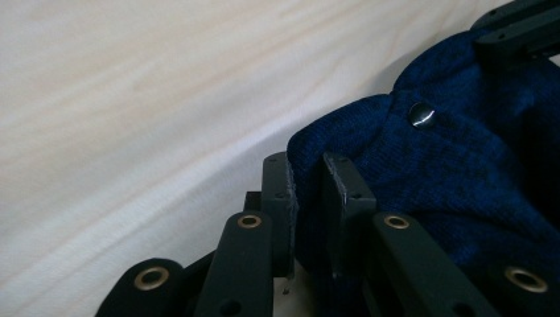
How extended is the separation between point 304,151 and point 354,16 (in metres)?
0.144

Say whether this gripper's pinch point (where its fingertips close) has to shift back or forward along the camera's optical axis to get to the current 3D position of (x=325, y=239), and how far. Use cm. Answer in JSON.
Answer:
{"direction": "back", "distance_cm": 2.1}

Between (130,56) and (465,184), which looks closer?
(465,184)

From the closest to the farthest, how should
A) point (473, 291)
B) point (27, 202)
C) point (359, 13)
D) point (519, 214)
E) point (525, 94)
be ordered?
1. point (473, 291)
2. point (519, 214)
3. point (27, 202)
4. point (525, 94)
5. point (359, 13)

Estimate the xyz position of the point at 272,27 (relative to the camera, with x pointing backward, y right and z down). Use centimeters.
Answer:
(-17.9, -0.5, -8.2)

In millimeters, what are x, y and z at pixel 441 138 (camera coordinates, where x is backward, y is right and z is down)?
(-116, 66, -8)

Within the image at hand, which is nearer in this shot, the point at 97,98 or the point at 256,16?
the point at 97,98

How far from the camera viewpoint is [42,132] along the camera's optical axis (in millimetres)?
131

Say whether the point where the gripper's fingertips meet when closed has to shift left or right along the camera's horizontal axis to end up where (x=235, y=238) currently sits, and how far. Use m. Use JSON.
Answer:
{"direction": "left", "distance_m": 0.020}

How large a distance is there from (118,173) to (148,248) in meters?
0.037

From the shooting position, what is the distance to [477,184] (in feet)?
0.323

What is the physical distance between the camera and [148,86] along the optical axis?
0.149 meters

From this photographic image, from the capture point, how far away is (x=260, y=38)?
0.569 feet

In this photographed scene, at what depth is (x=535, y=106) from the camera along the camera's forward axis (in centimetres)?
13.7

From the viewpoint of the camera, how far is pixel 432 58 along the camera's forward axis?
146 mm

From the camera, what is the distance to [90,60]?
0.149 m

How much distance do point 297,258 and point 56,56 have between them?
15.8 centimetres

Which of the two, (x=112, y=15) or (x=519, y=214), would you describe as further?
(x=112, y=15)

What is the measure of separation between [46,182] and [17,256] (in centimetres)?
3.0

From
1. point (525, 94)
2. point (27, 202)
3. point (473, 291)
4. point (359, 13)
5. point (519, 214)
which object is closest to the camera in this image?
point (473, 291)

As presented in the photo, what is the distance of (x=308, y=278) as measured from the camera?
10.8 centimetres

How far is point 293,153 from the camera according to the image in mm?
96

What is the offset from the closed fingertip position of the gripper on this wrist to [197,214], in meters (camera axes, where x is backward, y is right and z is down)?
(-0.013, -0.046, 0.017)

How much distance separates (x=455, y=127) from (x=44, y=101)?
0.624 ft

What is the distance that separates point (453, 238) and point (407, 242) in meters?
0.035

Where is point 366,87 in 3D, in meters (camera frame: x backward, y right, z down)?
(-0.171, 0.052, -0.042)

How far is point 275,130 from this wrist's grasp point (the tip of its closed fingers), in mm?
44
